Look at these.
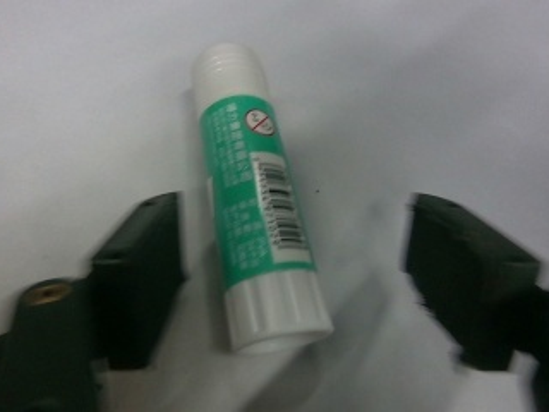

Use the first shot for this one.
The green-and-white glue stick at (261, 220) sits 9.4cm from the camera.
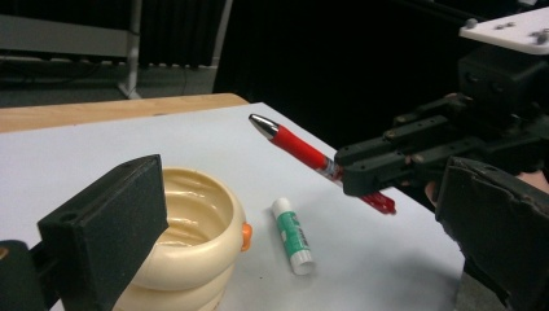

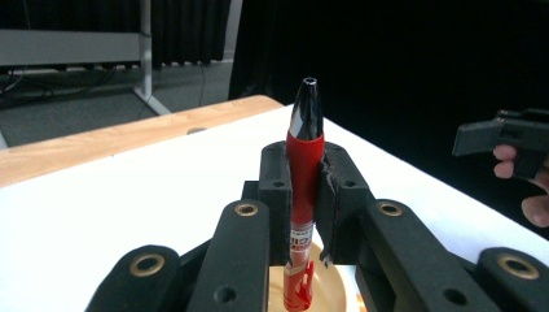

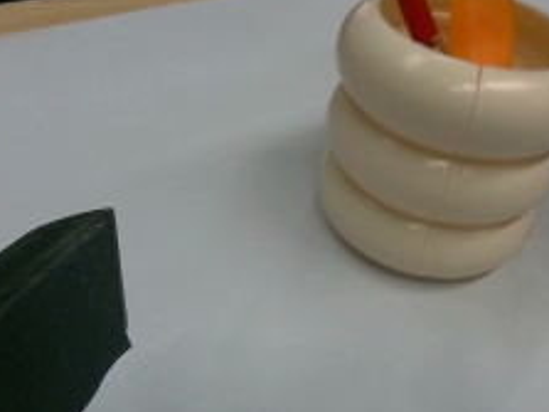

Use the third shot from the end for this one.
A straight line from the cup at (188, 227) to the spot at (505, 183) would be 23.2cm long.
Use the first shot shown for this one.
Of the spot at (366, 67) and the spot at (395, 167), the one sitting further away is the spot at (366, 67).
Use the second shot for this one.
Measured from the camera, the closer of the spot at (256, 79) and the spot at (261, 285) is the spot at (261, 285).
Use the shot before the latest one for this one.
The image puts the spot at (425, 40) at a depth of 93.1cm.
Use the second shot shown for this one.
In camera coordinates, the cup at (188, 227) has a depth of 24.9cm.
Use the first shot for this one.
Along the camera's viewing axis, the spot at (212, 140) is 11.0cm out.
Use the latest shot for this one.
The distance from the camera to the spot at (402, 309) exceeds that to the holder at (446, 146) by 3.6cm.
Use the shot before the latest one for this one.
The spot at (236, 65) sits 151.8cm from the camera.
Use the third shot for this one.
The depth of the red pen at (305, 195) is 9.6cm.
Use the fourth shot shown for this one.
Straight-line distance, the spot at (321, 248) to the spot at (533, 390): 10.5cm.
